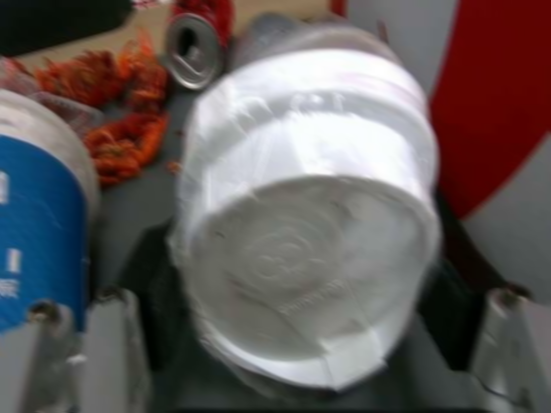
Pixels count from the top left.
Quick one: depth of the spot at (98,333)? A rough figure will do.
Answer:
7 cm.
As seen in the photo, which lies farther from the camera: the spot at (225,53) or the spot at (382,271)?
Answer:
The spot at (225,53).
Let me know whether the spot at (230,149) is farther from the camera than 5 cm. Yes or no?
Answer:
Yes.
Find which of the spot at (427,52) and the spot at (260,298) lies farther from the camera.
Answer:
The spot at (427,52).
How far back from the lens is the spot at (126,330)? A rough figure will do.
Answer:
8 cm.
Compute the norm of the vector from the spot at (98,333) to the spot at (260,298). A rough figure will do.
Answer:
5 cm.
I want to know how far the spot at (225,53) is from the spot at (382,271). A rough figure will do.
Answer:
30 cm.
